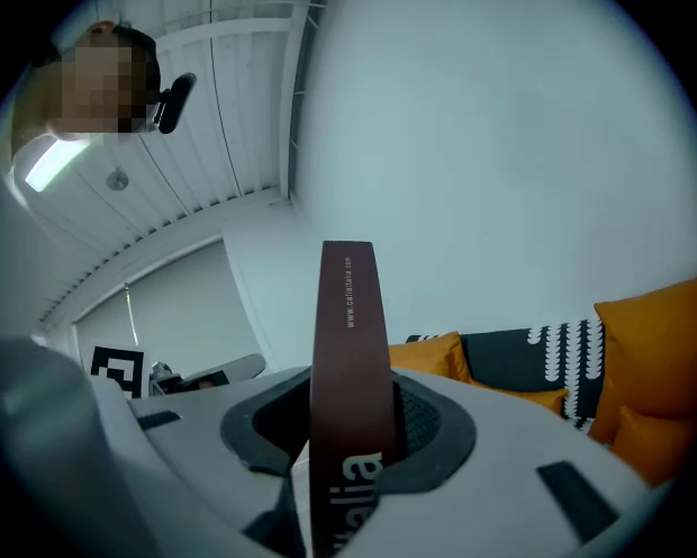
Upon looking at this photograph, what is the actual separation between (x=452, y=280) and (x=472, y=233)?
238 mm

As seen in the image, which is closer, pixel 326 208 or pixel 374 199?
pixel 374 199

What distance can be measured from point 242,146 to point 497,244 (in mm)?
2320

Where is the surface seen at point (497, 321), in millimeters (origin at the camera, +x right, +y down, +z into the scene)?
(603, 169, 550)

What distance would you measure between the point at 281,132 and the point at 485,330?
225.9 cm

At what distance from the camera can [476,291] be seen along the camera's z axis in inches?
24.18

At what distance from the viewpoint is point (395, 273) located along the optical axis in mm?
1073

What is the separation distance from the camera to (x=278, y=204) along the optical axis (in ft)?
7.566

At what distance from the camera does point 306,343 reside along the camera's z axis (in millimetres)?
1895

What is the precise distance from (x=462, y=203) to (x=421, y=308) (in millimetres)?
625

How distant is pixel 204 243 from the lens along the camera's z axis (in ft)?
6.294

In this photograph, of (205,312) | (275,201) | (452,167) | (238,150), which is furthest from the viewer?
(275,201)

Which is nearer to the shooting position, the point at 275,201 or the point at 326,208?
the point at 326,208

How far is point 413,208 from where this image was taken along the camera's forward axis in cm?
76.8

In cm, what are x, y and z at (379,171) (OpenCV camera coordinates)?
(17.3, -60.1, 85.7)

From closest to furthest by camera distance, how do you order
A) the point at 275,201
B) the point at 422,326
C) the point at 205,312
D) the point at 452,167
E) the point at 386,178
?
the point at 452,167 → the point at 386,178 → the point at 422,326 → the point at 205,312 → the point at 275,201

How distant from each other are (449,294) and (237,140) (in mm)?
2298

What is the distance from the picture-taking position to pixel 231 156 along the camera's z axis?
4.692 ft

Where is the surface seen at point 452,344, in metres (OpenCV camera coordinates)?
(0.439, 0.276, 0.627)

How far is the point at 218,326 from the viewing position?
5.882 feet

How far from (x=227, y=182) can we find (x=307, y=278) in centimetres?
163.3

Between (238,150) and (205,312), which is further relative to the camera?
(205,312)

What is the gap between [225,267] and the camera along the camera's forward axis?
2004mm
